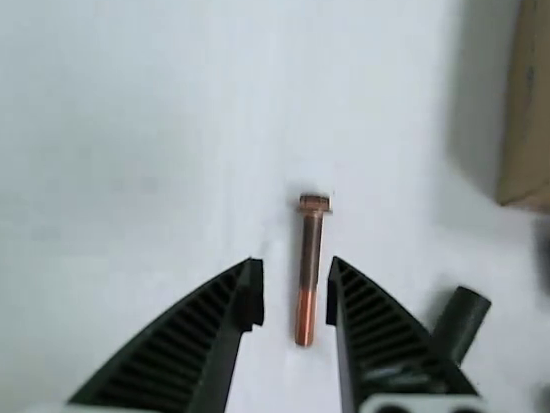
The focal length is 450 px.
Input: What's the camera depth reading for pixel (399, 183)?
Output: 239mm
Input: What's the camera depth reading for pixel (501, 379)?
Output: 220mm
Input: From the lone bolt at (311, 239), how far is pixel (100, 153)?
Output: 125mm
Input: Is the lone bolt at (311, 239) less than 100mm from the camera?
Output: no
